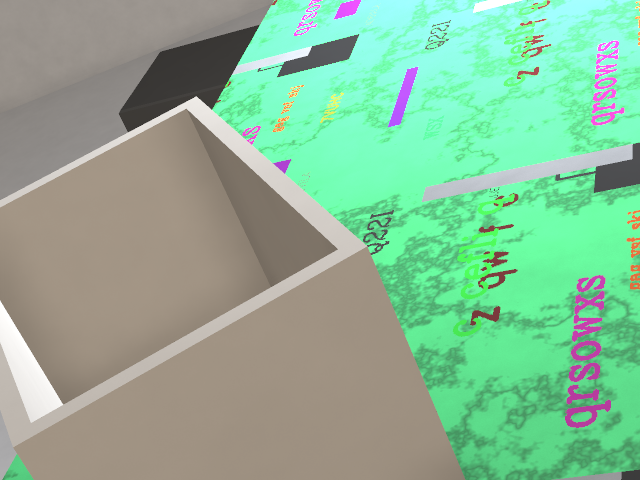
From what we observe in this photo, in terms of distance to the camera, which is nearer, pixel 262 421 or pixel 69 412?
pixel 69 412

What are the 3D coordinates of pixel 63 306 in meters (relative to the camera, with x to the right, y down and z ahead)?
(-0.183, 0.047, 0.920)

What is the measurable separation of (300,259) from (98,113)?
324.5 cm

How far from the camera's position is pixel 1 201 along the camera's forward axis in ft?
2.904

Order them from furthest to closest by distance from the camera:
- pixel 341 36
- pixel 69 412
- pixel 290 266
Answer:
pixel 341 36
pixel 290 266
pixel 69 412

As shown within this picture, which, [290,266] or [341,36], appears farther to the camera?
[341,36]

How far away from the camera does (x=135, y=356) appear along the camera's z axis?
95.6 cm

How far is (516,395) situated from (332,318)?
0.176m

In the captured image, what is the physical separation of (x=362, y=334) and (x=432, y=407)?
0.067m

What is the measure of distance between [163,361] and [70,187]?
0.945 feet

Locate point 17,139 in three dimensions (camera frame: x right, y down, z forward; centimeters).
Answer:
(-93.8, -31.2, 401.2)

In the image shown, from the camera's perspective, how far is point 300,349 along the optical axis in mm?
663

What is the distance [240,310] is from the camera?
2.132 ft

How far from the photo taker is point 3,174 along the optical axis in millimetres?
3807

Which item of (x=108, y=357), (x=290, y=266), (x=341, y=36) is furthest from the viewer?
(x=341, y=36)

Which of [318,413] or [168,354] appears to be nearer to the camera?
[168,354]

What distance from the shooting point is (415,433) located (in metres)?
0.711

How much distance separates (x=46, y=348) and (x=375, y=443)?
0.320 m

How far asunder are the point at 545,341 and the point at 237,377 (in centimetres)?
24.8

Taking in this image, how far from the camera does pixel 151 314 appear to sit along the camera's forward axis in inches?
37.35

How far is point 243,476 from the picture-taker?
67.8cm

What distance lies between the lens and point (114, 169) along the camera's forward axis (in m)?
0.898

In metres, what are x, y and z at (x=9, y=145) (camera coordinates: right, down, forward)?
(-0.959, -0.292, 3.993)
